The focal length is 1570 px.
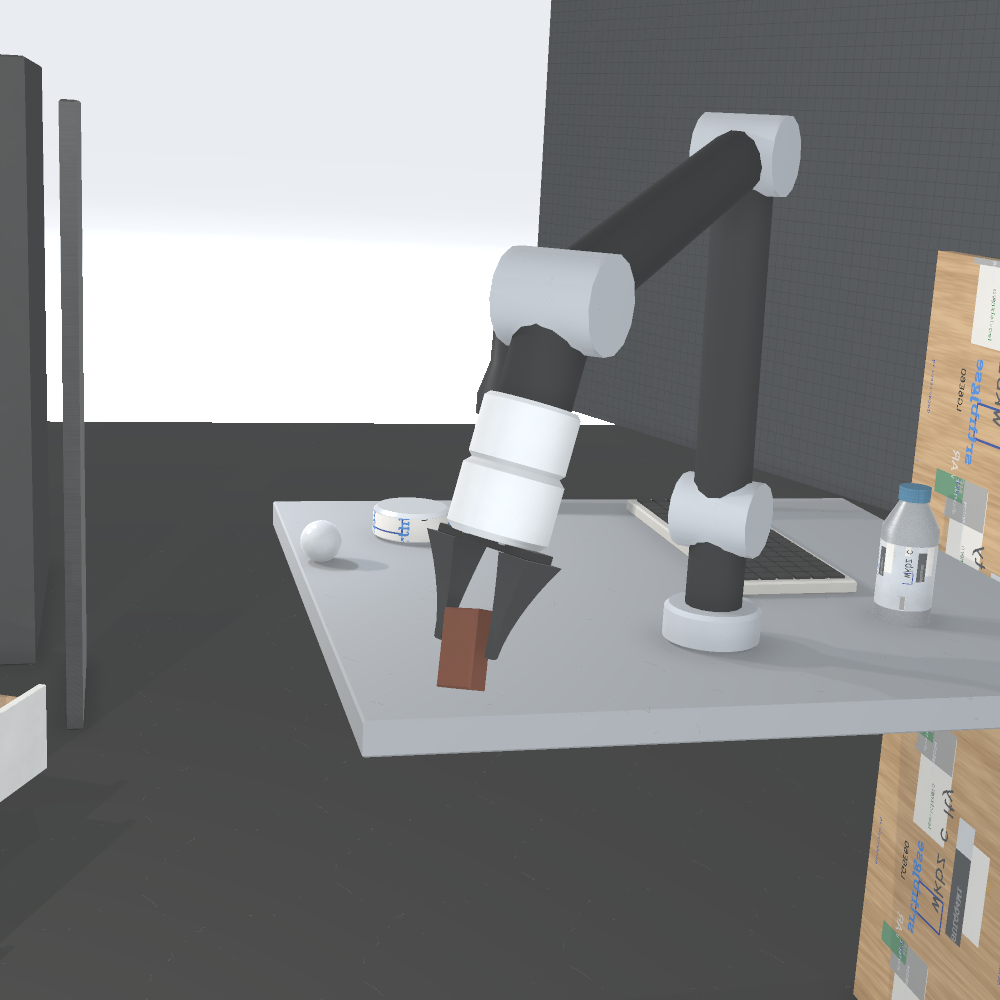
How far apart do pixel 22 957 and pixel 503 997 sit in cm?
68.6

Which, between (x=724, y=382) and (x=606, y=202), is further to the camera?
(x=606, y=202)

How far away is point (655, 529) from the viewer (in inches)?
71.20

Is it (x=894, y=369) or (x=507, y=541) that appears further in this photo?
(x=894, y=369)

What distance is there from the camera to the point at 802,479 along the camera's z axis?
5.608m

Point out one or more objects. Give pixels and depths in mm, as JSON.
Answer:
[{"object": "can", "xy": [408, 520], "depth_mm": 1690}, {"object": "bottle", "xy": [907, 560], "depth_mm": 1489}]

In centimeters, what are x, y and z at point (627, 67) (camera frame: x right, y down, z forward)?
(51.3, -174.1, 630.0)

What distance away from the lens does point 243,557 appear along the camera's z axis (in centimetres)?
429.7

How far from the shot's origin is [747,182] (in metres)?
1.255

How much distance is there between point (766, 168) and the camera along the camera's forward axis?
1279 millimetres

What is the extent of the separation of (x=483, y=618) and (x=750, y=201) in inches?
18.93

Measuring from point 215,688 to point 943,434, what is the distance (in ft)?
5.977

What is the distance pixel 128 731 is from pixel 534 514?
7.294 ft

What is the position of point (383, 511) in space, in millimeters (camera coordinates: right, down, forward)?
(-127, 13, 1704)

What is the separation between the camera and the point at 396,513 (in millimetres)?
1695

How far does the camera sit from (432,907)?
7.966 feet

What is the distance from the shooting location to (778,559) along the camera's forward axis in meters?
1.655

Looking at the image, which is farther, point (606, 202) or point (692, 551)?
point (606, 202)
